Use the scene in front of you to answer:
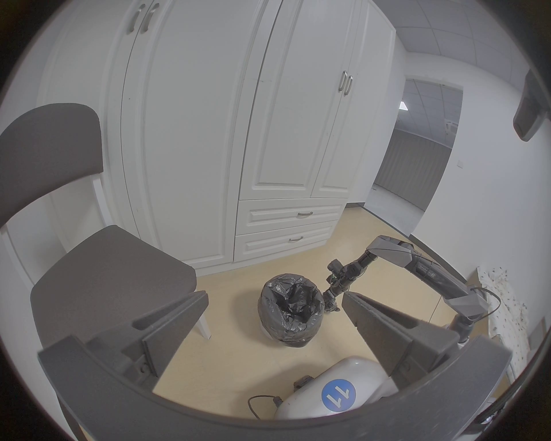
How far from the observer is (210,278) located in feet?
2.409

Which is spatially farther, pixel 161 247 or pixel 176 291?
pixel 161 247

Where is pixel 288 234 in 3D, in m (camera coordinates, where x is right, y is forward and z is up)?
(0.087, 0.878, -0.080)

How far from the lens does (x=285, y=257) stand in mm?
1007

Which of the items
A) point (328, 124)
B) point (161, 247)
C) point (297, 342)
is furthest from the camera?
point (328, 124)

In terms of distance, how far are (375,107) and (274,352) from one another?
1.374 m

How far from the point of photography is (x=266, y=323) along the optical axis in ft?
1.382

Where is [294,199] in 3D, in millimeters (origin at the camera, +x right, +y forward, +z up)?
(100, 741, 107)

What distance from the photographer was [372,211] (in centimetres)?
236.7

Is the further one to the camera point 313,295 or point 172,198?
point 313,295

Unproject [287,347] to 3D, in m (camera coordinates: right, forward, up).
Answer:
(0.058, 0.516, -0.543)

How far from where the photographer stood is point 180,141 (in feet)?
1.216

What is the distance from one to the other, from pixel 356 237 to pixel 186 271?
159.7 centimetres

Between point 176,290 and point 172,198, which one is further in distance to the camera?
point 172,198

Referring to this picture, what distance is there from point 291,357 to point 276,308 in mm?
295

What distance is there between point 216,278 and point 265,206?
47.4cm

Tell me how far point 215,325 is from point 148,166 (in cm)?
66.0

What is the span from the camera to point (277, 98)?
0.427m

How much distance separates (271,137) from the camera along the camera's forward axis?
50.7cm

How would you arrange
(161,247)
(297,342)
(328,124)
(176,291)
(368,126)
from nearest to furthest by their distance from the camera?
(176,291)
(297,342)
(161,247)
(328,124)
(368,126)

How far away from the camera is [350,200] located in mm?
2115

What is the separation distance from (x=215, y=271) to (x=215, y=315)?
24.5cm

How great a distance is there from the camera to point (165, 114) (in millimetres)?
303
